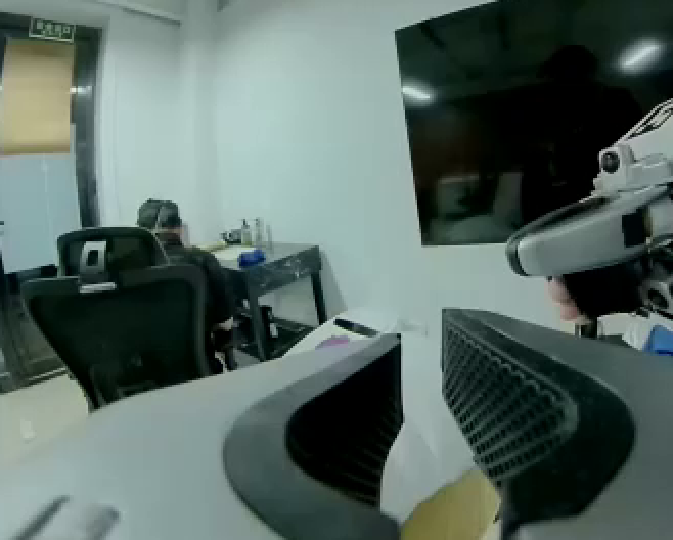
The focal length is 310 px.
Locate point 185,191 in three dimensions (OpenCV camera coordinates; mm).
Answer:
(-1237, -564, 2439)

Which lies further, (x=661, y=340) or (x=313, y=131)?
(x=313, y=131)

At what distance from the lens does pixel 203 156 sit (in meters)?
2.288

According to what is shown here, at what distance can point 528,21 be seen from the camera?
0.513 m

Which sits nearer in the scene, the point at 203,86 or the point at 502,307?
the point at 502,307

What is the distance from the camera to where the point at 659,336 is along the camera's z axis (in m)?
0.622

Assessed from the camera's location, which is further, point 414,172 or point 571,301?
point 414,172

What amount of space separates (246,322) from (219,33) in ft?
7.234

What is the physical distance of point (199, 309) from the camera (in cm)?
91.5

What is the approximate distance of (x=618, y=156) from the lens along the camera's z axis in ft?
0.481

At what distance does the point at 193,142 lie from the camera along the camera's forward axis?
220.7 centimetres

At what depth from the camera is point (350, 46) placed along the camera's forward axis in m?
1.323

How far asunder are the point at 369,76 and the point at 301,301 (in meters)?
1.423

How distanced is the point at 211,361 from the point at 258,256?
0.631m

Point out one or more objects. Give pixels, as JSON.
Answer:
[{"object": "green sign", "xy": [58, 25]}]

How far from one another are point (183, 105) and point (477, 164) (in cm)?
241.9

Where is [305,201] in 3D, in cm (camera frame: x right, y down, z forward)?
(-18.9, -39.4, 183.3)

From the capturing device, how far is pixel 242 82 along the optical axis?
1969 mm
